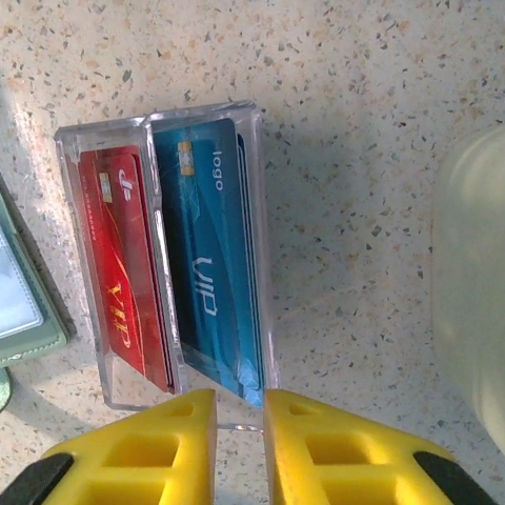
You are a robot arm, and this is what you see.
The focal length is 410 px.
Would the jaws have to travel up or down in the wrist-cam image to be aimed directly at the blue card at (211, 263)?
up
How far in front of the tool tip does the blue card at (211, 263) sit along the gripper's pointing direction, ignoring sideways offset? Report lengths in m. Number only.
0.050
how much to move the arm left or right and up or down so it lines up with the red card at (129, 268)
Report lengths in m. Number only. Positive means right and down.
[-0.039, -0.002]
